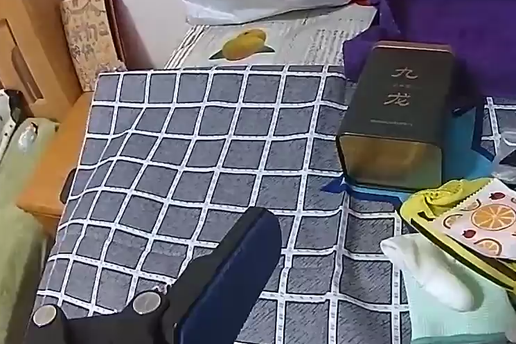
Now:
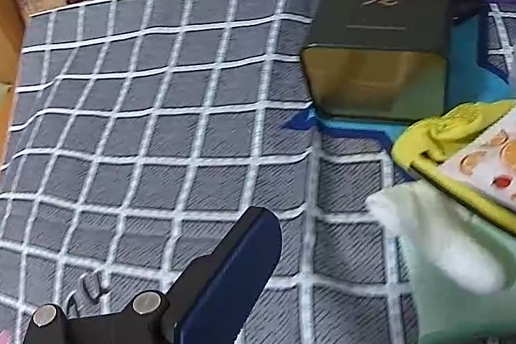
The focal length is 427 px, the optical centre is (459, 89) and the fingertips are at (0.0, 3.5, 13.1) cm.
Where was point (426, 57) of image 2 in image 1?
[427, 146]
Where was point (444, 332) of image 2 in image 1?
[429, 338]
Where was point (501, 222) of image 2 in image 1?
[470, 262]
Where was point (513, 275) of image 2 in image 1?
[480, 300]
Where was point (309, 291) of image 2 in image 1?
[336, 304]
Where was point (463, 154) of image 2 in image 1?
[447, 215]
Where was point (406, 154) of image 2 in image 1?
[408, 213]
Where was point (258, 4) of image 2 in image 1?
[301, 91]
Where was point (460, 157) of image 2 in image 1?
[444, 217]
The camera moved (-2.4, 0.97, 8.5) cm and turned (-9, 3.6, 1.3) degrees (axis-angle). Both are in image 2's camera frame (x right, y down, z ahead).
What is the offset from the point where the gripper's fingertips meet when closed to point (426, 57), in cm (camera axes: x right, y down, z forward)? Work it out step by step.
Same point in image 1: (427, 146)
Lens distortion: small
With the camera's turn undone = (427, 146) rotated by (9, -3.6, -1.3) degrees = (401, 80)
Shift in x = 401 − 426 = -25 px
Pixels from centre = 401 − 459 = -58 px
Depth = (focal length × move right − pixels from centre × move ahead) / shift = (427 × (-2.4) − (-58) × 8.5) / (-25) = (-1024.8 − (-493)) / (-25) = -531.8 / (-25) = 21.3 cm
Right of the camera = (x − centre x) × depth / focal length = (426 − 459) × 21.3 / 427 = -1.6 cm
Down from the camera = (y − centre y) × depth / focal length = (57 − 89) × 21.3 / 427 = -1.6 cm
Offset = (right, down, depth) − fingertips = (-1.6, -1.6, 21.3) − (0.0, 3.5, 13.1) = (-1.6, -5.1, 8.2) cm
Is that point where the fingertips would close? no
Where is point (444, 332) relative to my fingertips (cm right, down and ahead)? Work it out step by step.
Same point in image 1: (429, 338)
Lens distortion: too large to triangulate
Estimated depth ≈ 16.6 cm
Right of the camera ≈ -0.7 cm
Down from the camera ≈ 10.7 cm
Offset = (right, down, depth) − fingertips = (-0.7, 10.7, 16.6) − (0.0, 3.5, 13.1) = (-0.7, 7.2, 3.5) cm
Is that point where the fingertips would close? no
